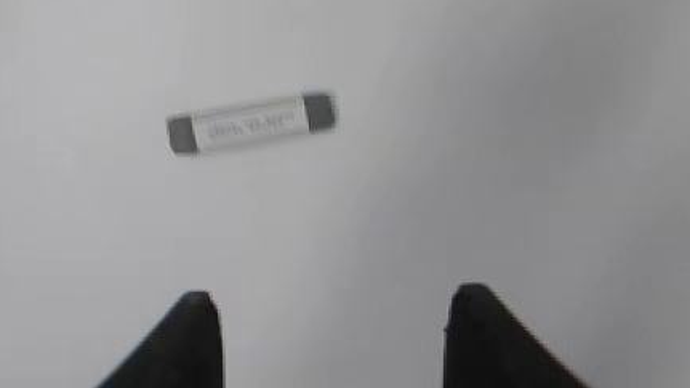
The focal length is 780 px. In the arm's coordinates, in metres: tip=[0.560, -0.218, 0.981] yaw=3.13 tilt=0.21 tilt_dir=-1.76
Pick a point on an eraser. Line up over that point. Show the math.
Eraser: at (252, 125)
Going straight down, the gripper lands at: (311, 137)
Offset right in the image ~ -0.023 m
Offset up in the image ~ 0.007 m
Image right, in the arm's axes = (cos(yaw), sin(yaw)) = (cos(3.13), sin(3.13)) = (-1.000, 0.012)
Image up, in the arm's axes = (-sin(yaw), cos(yaw)) = (-0.012, -1.000)
Move = offset right * image right + offset up * image up = -0.023 * (-1.000, 0.012) + 0.007 * (-0.012, -1.000) = (0.023, -0.007) m
Target = tip + move = (0.560, -0.218) + (0.023, -0.007) = (0.583, -0.225) m
Length of the move = sqrt(0.023**2 + (-0.007)**2) = 0.024 m
Lined up before the move (within 0.02 m)? 0.024 >= 0.02, so no
